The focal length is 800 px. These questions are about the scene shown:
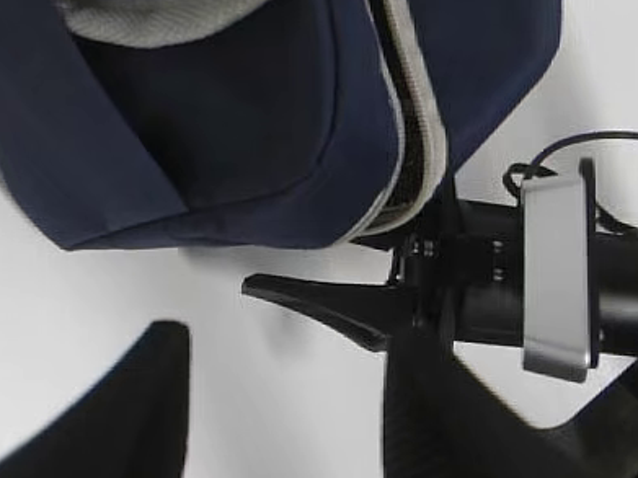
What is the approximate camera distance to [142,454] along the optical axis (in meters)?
0.09

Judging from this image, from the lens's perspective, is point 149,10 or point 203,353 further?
point 203,353

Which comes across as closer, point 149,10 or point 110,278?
point 149,10

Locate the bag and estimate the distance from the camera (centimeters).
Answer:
[219, 53], 20.2 centimeters

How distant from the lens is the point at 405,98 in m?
0.24

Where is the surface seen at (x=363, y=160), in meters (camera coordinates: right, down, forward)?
(0.011, -0.020, 0.208)

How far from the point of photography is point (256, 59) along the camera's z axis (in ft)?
0.64

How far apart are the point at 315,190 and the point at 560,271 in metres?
0.11

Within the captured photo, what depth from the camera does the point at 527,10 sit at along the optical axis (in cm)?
23.5

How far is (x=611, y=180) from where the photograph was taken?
1.891 ft

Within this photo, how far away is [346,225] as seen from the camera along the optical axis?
23.9 centimetres

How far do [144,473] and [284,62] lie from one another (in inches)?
4.78

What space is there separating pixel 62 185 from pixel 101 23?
0.10m

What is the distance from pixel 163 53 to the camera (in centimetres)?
21.8

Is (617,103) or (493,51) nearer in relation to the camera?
(493,51)

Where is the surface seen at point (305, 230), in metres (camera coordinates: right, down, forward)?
(-0.004, -0.002, 0.236)

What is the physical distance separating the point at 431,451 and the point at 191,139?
0.15 meters

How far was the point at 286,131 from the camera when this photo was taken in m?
0.20
